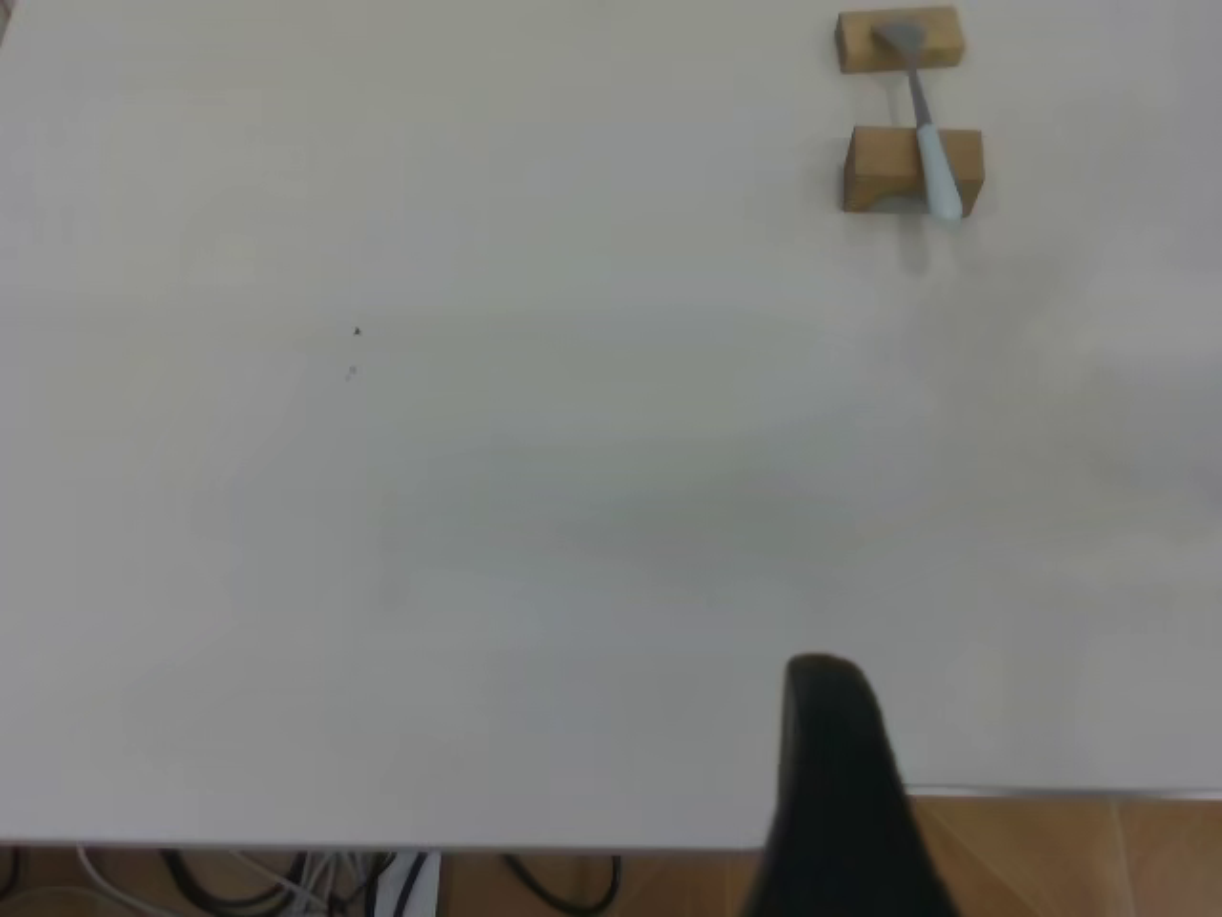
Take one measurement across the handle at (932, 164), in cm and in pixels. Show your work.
Physical size ≈ 4.8 cm
Edges: (920, 128), (950, 220)
Size in the image = √((950 - 920)² + (220 - 128)²) = 97 px
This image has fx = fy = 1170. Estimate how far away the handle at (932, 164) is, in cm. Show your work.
Depth = focal length × physical size / size in the image = 1170 × 4.8 / 97 = 57.9 cm
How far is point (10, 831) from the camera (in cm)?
46.0
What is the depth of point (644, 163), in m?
0.597
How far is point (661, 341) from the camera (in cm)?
54.8
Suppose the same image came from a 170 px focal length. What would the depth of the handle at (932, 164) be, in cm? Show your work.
Depth = focal length × physical size / size in the image = 170 × 4.8 / 97 = 8.4 cm
